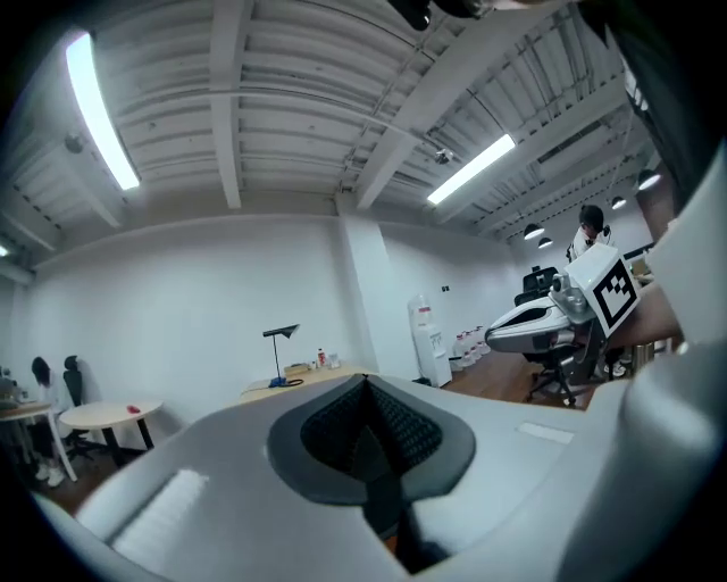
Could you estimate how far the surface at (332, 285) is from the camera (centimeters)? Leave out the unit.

218.9

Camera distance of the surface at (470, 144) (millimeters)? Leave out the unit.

1768

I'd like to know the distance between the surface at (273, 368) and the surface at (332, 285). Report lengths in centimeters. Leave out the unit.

121.5

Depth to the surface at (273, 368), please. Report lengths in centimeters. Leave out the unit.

164.9

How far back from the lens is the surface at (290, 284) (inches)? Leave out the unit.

77.0

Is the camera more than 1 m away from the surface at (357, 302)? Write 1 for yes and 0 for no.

1

